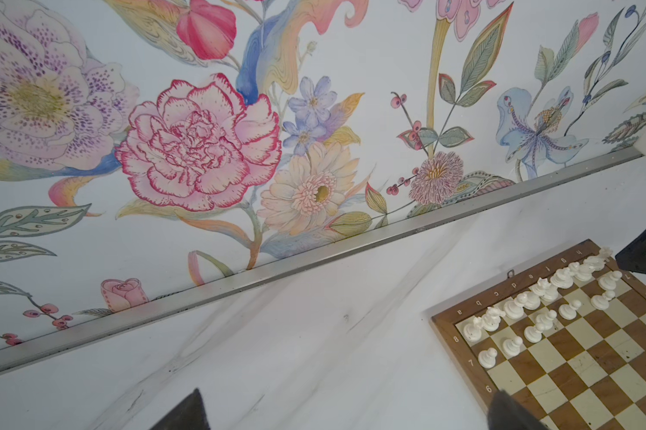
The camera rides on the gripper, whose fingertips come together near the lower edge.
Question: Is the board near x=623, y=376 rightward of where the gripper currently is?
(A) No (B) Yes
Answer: (B) Yes

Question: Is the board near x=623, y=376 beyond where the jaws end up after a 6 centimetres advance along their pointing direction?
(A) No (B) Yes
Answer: (B) Yes

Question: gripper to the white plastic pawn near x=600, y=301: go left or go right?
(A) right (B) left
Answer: (A) right

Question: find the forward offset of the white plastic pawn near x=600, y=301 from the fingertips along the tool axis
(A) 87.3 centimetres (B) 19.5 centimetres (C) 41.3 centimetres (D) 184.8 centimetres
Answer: (B) 19.5 centimetres

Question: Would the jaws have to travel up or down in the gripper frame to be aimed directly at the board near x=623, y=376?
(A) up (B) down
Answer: (B) down

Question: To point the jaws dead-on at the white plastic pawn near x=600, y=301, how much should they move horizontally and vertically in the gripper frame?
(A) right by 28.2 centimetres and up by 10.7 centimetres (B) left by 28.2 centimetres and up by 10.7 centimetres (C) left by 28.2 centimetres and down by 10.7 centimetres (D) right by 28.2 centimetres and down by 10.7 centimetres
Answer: (D) right by 28.2 centimetres and down by 10.7 centimetres

